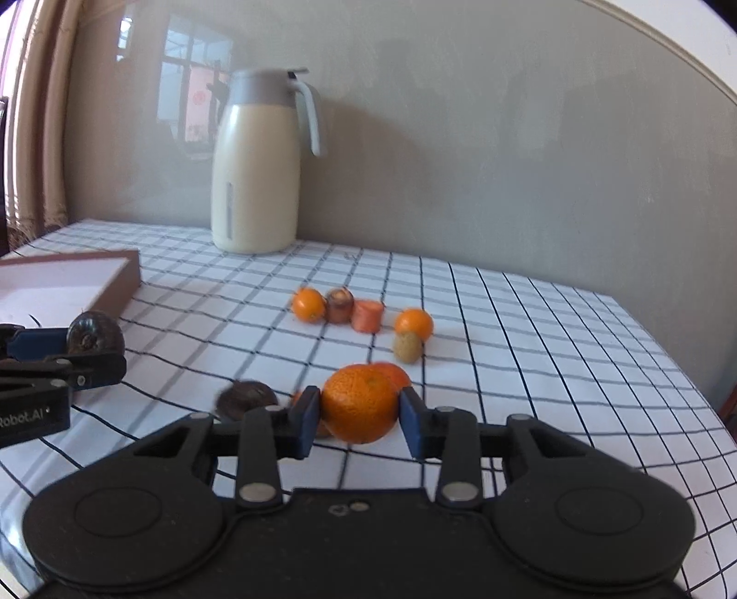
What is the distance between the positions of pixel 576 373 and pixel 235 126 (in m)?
0.52

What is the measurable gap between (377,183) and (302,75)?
23.1 centimetres

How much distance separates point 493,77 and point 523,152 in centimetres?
13.4

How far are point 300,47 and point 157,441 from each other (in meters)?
0.60

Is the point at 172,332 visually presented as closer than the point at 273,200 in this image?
Yes

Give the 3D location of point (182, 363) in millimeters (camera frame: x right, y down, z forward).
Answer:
(-148, 41, 255)

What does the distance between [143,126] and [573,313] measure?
85.7 centimetres

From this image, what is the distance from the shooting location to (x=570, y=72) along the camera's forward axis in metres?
0.39

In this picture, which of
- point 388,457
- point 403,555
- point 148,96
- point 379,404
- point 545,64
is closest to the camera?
point 403,555

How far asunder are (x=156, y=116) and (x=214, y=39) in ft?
0.63

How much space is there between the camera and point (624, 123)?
1.317 feet

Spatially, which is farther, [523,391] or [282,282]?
[282,282]

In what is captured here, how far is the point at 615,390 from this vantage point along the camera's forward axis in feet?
0.92

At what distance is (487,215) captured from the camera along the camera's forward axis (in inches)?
20.73

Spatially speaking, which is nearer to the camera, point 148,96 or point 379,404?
point 379,404

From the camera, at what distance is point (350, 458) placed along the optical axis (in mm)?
199

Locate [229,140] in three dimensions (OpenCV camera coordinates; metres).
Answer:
(-0.183, -0.240, 0.408)

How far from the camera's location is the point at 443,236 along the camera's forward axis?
0.55 m

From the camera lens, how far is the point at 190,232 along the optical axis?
1.801 ft

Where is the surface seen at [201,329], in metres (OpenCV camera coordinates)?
(-0.153, 0.015, 0.302)

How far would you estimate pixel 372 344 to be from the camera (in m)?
0.32

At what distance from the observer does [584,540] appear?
38mm

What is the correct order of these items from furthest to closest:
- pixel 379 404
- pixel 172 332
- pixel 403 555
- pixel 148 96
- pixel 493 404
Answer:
pixel 148 96 > pixel 172 332 > pixel 493 404 > pixel 379 404 > pixel 403 555
